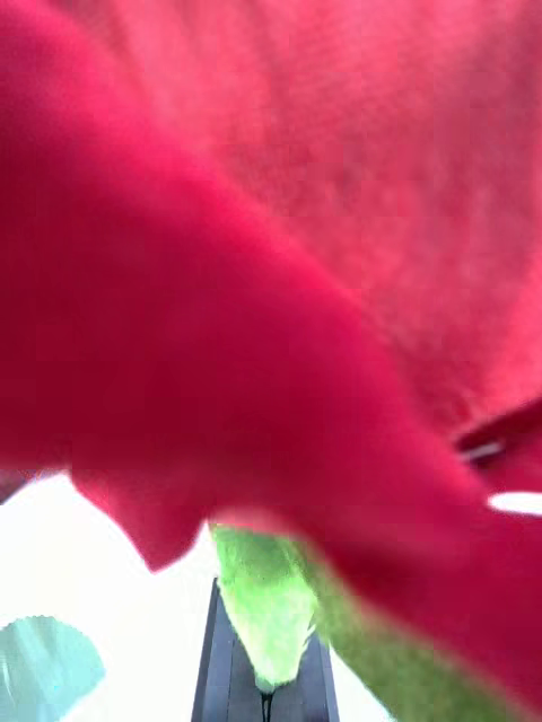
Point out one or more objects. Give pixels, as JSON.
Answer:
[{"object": "red rose", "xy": [271, 226]}]

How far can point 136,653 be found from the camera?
371mm

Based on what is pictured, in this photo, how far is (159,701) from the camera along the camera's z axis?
35.1 centimetres

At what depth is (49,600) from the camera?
0.387 metres

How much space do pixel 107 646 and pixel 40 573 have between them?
3.65 inches

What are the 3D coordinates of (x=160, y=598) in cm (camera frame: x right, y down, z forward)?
(-9.9, 21.9, 40.4)

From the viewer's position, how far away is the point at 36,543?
16.53 inches

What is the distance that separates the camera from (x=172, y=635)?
385 millimetres

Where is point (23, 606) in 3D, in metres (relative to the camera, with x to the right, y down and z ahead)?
(-0.213, 0.213, 0.381)

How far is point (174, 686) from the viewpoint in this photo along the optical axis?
0.359 metres

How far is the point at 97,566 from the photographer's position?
0.415 meters

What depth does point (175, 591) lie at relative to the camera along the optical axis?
411 mm
